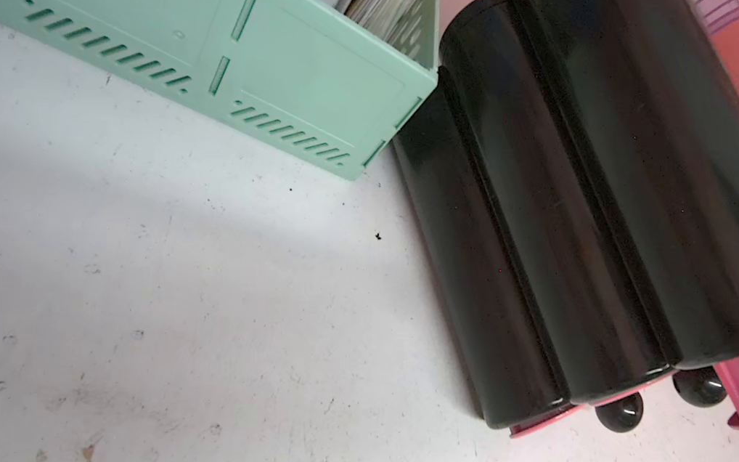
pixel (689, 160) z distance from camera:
17.0 centimetres
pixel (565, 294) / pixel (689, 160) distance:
7.7 centimetres
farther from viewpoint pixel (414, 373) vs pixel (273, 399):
pixel (414, 373)
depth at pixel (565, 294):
21.3 centimetres
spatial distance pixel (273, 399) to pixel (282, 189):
10.3 centimetres
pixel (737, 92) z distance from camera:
17.0 centimetres
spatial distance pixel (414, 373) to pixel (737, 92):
19.7 centimetres
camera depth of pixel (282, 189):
27.5 centimetres
